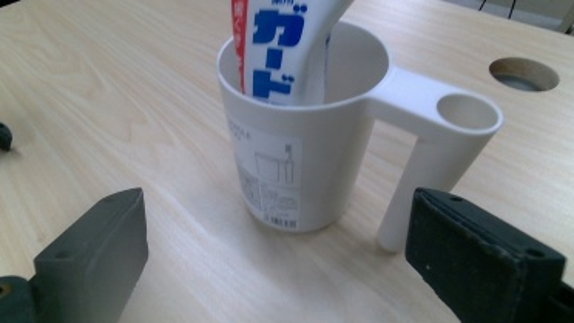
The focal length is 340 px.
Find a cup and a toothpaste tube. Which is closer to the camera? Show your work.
Cup: at (300, 144), depth: about 13.8 cm
Toothpaste tube: at (281, 27), depth: about 11.8 cm
Compare the depths: 11.8 < 13.8
Answer: toothpaste tube
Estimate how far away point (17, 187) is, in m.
0.248
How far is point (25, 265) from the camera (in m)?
0.207
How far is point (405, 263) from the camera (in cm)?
18.6
